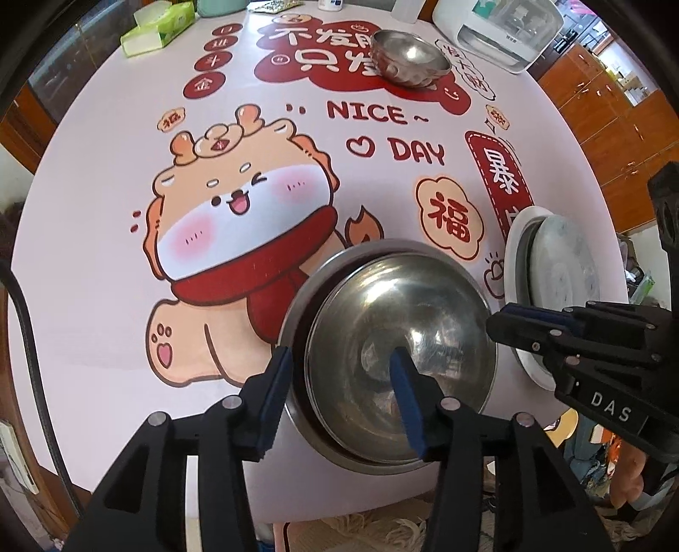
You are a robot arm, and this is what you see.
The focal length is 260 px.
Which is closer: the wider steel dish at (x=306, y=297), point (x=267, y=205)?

The wider steel dish at (x=306, y=297) and point (x=267, y=205) differ in depth, and the closer of them is the wider steel dish at (x=306, y=297).

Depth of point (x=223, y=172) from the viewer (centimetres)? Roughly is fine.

From the lens, point (x=223, y=172) is about 20 centimetres away.

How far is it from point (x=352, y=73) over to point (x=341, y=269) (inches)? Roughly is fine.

Between point (x=352, y=73) and point (x=341, y=269), the distance is 12 inches.

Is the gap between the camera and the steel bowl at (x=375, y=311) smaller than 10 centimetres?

no

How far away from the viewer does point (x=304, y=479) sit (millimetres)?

In this image, the depth of point (x=304, y=479) is roughly 169 millimetres.

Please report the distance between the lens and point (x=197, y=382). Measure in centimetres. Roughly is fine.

From where the picture was taken, point (x=197, y=382) is about 17 centimetres away.

